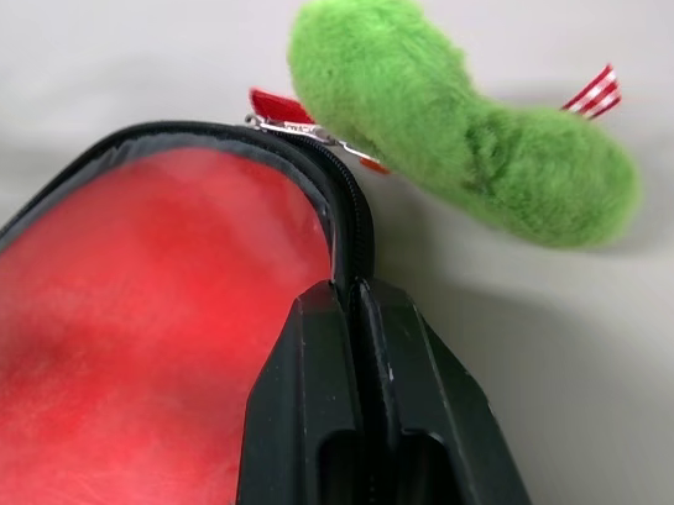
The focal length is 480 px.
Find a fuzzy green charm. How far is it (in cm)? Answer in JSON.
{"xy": [454, 124], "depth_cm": 8.8}
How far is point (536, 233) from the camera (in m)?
0.104
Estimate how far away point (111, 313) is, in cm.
12.2
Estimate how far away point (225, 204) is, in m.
0.122
